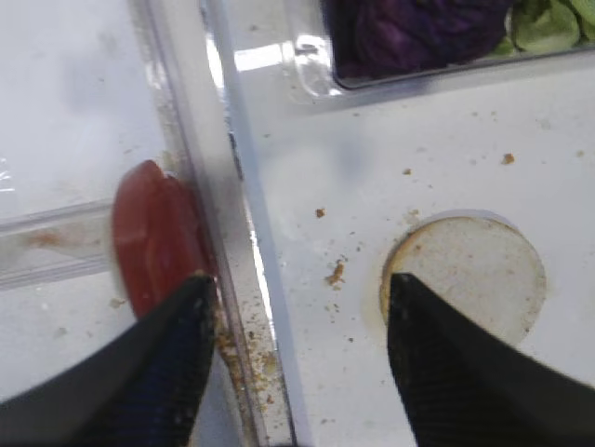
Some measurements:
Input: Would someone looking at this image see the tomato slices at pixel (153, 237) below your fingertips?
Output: No.
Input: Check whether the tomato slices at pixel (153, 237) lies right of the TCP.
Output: no
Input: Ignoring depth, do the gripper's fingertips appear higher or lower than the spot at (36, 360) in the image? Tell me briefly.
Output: The gripper's fingertips are higher in the image.
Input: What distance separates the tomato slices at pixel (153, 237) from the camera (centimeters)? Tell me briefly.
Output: Looks like 17.3 cm.
